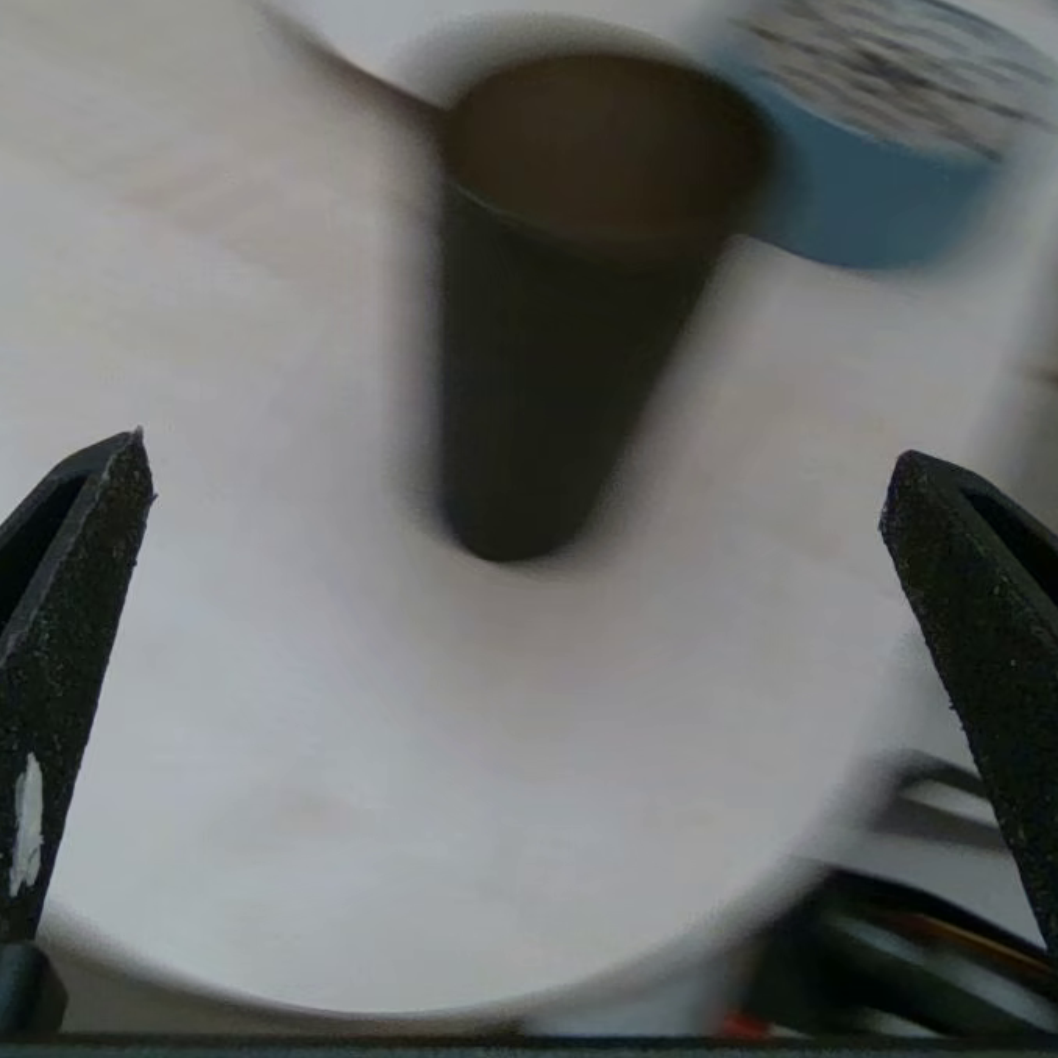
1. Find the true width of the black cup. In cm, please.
5.7 cm
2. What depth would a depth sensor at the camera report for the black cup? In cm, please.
23.7 cm
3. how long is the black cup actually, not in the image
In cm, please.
10.8 cm
